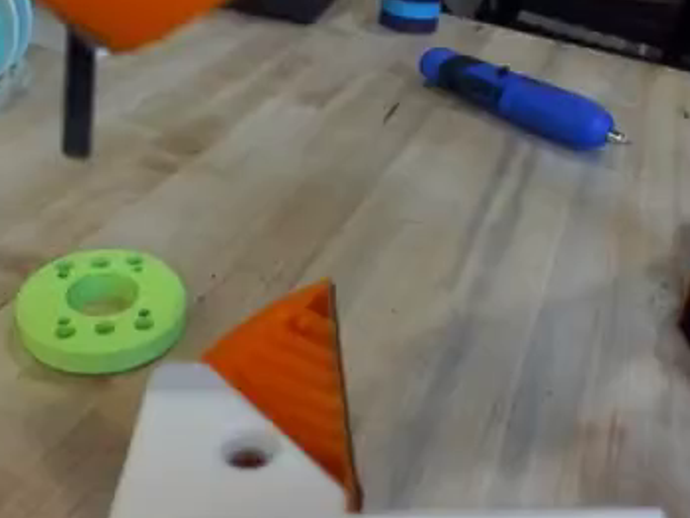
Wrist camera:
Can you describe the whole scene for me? The view looks across a light wooden work surface, with orange and white gripper parts showing at the left and bottom. A green disc with a large central hole and several smaller holes lies on the left, and a blue handheld tool with a metal tip lies toward the back right. A few other objects are only partly visible around the edges.
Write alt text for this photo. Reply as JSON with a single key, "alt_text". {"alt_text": "A wooden tabletop seen past orange and white gripper parts, with a lime green ring-shaped disc on the left and a blue pen-like tool at the upper right."}
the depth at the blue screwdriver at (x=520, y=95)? 26.3 inches
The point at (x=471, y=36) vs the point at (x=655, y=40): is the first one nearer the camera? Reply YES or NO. YES
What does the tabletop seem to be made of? Wood
